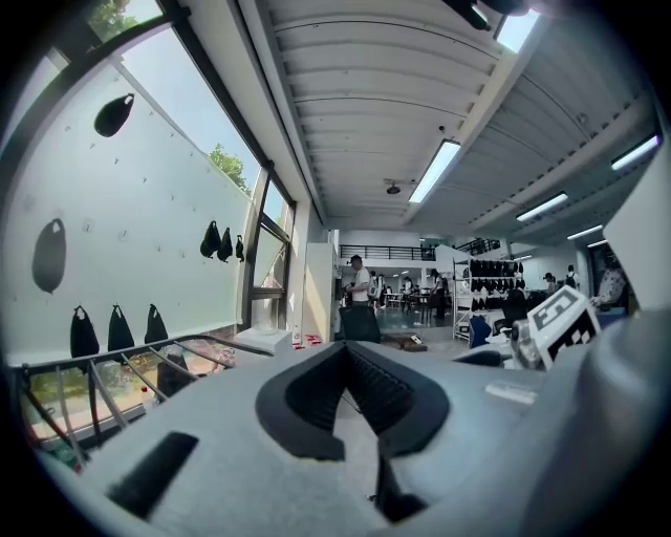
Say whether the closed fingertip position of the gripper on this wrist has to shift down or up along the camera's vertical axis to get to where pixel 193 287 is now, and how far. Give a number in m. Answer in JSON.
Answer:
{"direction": "down", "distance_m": 0.100}

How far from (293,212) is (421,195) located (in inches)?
79.51

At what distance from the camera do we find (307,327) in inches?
85.03

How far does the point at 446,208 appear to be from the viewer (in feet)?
9.40

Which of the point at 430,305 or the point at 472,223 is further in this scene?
the point at 430,305

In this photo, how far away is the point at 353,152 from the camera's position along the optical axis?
5.905 feet

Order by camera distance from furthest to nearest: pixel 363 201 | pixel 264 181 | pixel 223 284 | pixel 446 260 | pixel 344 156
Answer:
pixel 446 260
pixel 363 201
pixel 344 156
pixel 264 181
pixel 223 284

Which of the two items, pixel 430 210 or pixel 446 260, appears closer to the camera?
pixel 430 210

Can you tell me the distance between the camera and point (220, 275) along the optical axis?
1.10 metres

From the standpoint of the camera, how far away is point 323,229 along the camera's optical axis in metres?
3.79

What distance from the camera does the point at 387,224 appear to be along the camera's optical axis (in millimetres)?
3550

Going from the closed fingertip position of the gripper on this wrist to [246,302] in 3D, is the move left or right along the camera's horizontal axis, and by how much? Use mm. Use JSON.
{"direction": "left", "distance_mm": 874}

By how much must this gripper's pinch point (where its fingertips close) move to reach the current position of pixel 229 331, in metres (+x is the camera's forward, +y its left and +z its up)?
(1.070, 0.998, -0.544)

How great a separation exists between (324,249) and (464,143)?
2.22 m

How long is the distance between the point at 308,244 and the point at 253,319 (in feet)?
4.29

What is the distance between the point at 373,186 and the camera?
2496mm

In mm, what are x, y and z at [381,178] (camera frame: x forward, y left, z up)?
(2292, -649, 1373)

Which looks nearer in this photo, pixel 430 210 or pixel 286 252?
pixel 286 252

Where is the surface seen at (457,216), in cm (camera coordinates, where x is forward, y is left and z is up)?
(311.2, -273.5, 113.3)

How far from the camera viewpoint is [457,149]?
1128 millimetres

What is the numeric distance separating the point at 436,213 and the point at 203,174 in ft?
12.89

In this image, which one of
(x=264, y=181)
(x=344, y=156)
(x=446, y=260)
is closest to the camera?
(x=264, y=181)

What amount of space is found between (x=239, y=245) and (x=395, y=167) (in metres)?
2.23

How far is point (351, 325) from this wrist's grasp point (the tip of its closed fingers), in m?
1.59

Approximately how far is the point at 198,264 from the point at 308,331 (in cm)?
167.7

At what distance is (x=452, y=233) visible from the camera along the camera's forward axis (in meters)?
3.40

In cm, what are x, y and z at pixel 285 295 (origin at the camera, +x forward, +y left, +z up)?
(225.4, 80.8, -44.8)
